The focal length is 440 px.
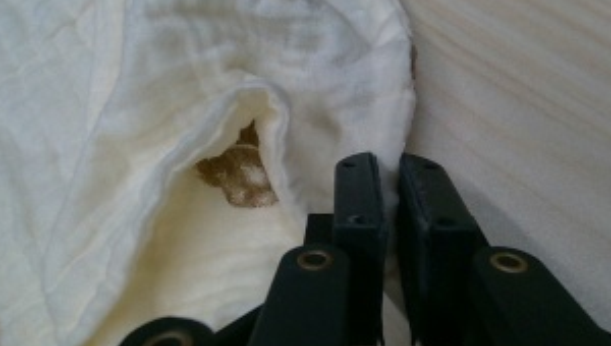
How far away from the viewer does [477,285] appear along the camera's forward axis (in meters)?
0.064

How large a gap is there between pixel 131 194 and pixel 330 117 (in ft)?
0.176

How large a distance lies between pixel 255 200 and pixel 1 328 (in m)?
0.087

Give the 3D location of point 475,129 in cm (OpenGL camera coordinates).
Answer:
(4.7, 1.2, -11.8)

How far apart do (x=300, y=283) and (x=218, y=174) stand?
0.173 ft

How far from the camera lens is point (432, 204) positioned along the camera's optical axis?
0.258 ft

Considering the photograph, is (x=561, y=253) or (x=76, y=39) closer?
(x=561, y=253)

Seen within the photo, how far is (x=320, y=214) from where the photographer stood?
3.51 inches

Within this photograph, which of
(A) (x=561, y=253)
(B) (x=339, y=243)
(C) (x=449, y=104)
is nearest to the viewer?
(B) (x=339, y=243)

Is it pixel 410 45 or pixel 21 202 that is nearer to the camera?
pixel 410 45

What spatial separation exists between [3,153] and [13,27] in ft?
0.199

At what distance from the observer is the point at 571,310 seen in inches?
2.19

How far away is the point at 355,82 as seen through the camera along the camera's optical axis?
0.382 ft

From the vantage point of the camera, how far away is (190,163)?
108 millimetres

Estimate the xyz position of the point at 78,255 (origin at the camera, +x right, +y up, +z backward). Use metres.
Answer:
(-0.053, -0.019, -0.109)

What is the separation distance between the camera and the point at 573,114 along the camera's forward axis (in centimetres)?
11.2

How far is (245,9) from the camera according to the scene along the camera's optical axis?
0.425ft

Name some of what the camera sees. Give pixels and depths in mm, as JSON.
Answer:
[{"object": "cloth", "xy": [64, 66], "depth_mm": 169}, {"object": "brown stain", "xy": [239, 169], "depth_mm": 111}]
